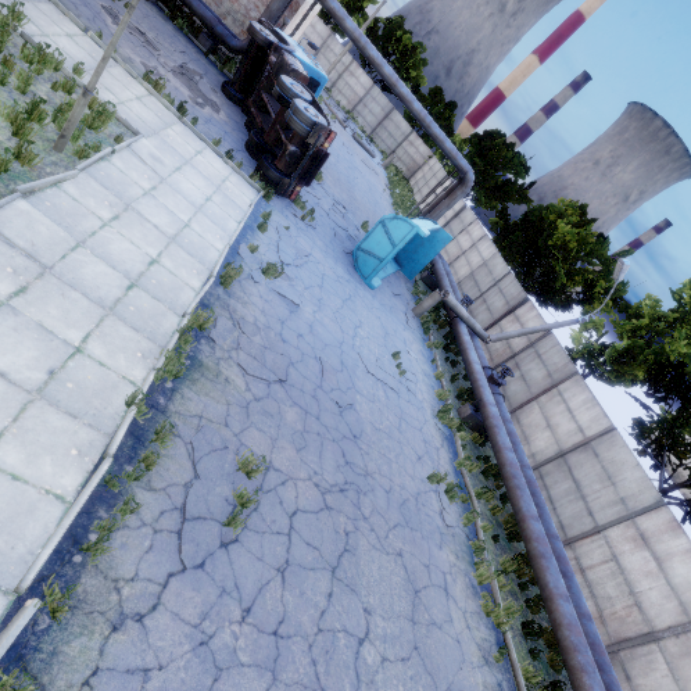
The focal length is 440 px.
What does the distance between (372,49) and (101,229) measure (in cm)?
1749

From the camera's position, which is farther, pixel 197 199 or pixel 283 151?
pixel 283 151

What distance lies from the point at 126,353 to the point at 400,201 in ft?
104

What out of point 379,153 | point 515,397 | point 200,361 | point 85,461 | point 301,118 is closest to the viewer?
point 85,461

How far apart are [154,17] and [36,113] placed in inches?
523

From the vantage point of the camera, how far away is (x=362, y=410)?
1094 cm

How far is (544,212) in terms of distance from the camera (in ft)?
87.1

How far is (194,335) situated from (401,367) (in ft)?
25.3

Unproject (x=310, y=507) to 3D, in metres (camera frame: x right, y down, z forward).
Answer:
(-0.61, 2.78, 7.48)

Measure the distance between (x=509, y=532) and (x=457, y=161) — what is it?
58.3ft

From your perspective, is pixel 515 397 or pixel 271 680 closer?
pixel 271 680

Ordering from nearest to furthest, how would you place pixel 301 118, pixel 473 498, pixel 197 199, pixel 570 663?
pixel 570 663 → pixel 197 199 → pixel 473 498 → pixel 301 118

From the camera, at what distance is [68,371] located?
570cm

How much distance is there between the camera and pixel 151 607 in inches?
185

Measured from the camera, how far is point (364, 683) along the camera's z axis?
20.0 ft

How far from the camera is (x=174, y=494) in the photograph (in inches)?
226

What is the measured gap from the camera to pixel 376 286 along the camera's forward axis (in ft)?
56.8

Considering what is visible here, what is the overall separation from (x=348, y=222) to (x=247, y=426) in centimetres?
1505

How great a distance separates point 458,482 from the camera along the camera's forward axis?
12488 millimetres

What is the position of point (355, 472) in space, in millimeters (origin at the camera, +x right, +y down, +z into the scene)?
(206, 2644, 9097)

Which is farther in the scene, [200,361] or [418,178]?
[418,178]

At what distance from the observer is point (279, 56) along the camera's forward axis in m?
16.6

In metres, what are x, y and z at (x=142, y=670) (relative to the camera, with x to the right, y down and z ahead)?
(-2.05, 3.28, 4.26)
